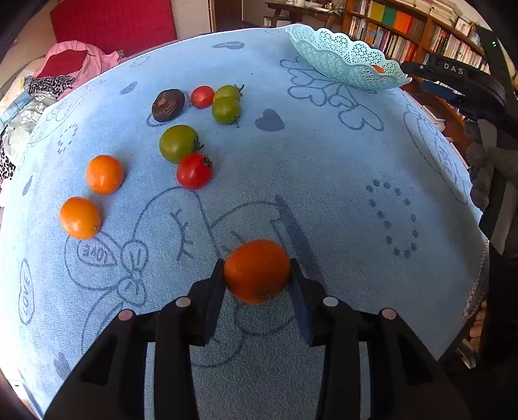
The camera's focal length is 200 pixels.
Is the orange at column 256, row 271 less broad than 9 cm?
a: No b: Yes
b
left or right: which way should the basket at column 340, row 58 move to be centred horizontally in the shot?
a: right b: left
b
In image coordinates, is the orange at column 256, row 271 located right or left of the basket at column 340, row 58?
a: right b: left
b
Going by the photo, to move the red tomato at column 195, row 168 to where the basket at column 340, row 58 is, would you go right or left?
a: right b: left
a
If the orange at column 256, row 271 stays put, does the blue cloth at column 328, row 169 need a nudge closer to the camera or farther from the camera to meet it?
a: closer b: farther
a
Which horizontal direction does the blue cloth at column 328, row 169 take toward the red tomato at column 195, row 168 in this image, right or left?
a: left b: right
a
From where the camera sits, is the orange at column 256, row 271 closer or farther than the basket at column 340, row 58?
a: closer b: farther
a
